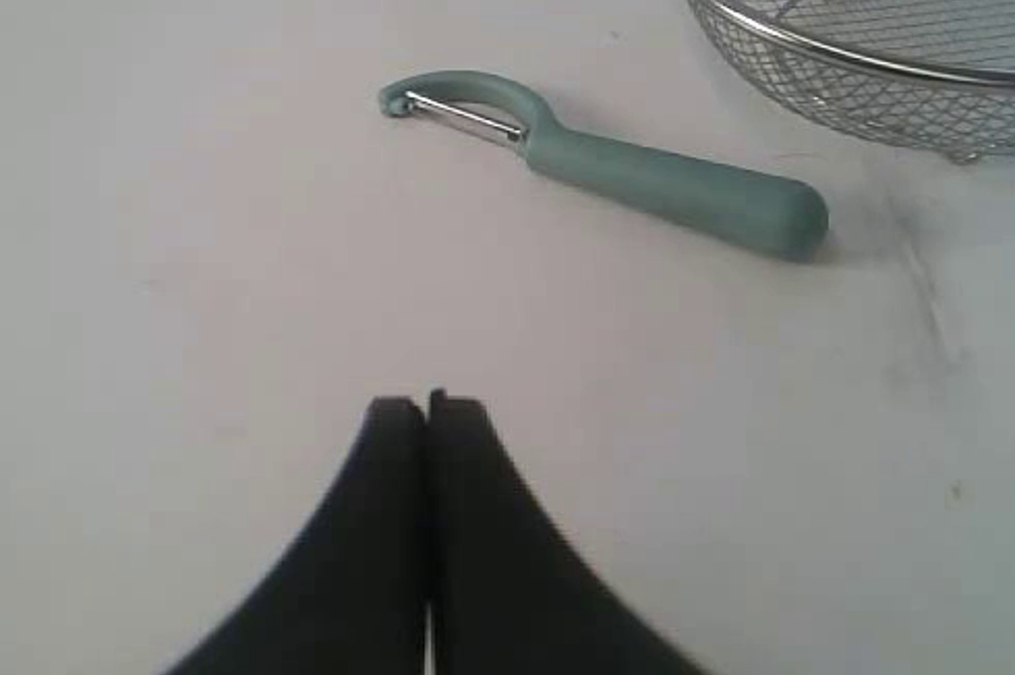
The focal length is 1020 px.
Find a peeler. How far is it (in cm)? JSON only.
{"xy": [632, 164], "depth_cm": 32.4}
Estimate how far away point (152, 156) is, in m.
0.376
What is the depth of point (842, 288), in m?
0.301
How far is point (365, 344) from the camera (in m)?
0.298
